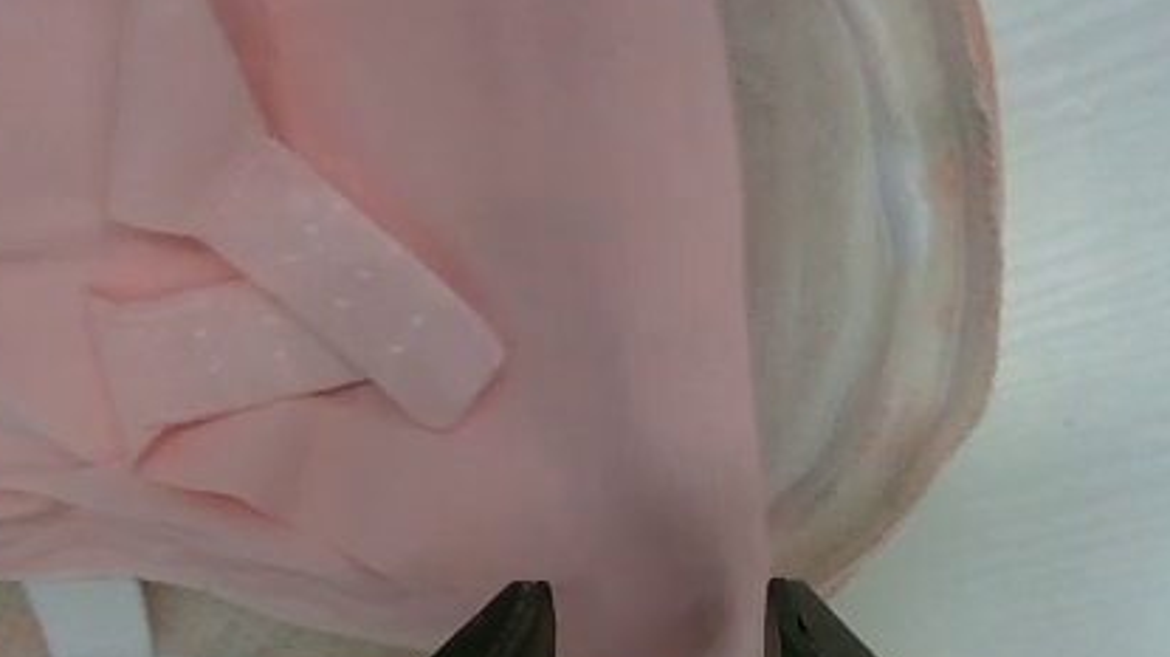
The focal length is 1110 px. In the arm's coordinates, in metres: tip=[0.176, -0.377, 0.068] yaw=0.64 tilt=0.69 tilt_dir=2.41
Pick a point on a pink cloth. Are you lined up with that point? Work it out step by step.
Pink cloth: at (105, 297)
Where the gripper would land if lowered vertically: (673, 580)
Gap right in the picture ≈ -0.086 m
Gap up in the picture ≈ 0.042 m
Picture right, in the arm's axes = (cos(yaw), sin(yaw)) = (cos(0.64), sin(0.64)) = (0.802, 0.597)
Picture up, in the arm's axes = (-sin(yaw), cos(yaw)) = (-0.597, 0.802)
Move = gap right · picture right + gap up · picture up = -0.086 · (0.802, 0.597) + 0.042 · (-0.597, 0.802) = (-0.094, -0.018) m
New position = tip + move = (0.176, -0.377) + (-0.094, -0.018) = (0.082, -0.395) m
Distance to move = √((-0.094)² + (-0.018)²) = 0.096 m
Lined up (within 0.02 m)? 0.096 ≥ 0.02, so no
